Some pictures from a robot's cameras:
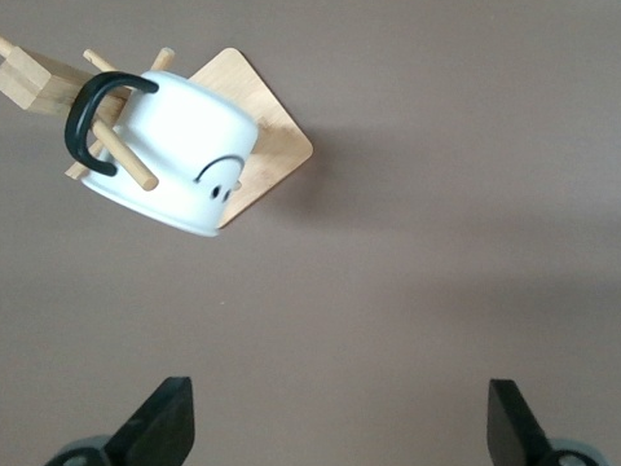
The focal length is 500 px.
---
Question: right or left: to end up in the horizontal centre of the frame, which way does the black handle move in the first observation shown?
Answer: right

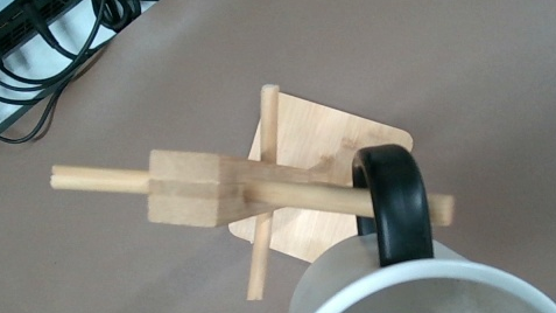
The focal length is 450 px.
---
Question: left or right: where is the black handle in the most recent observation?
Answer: right

